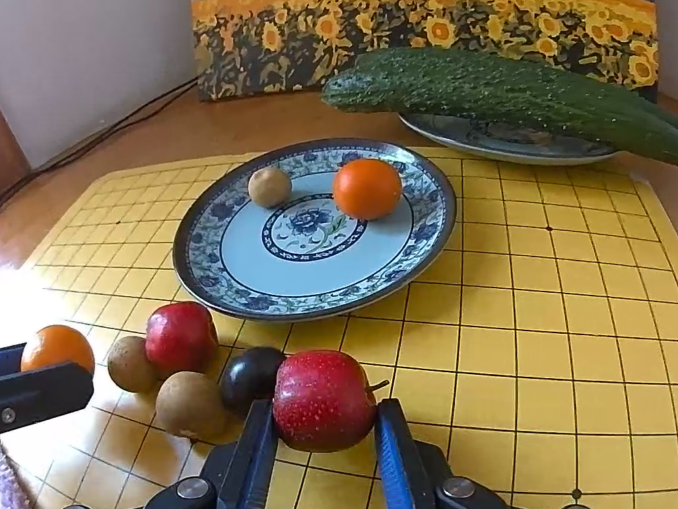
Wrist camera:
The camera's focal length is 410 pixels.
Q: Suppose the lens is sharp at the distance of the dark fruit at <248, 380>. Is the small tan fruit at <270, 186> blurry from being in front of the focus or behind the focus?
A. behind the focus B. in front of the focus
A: A
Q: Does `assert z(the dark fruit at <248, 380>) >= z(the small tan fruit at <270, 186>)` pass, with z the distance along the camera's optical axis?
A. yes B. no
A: B
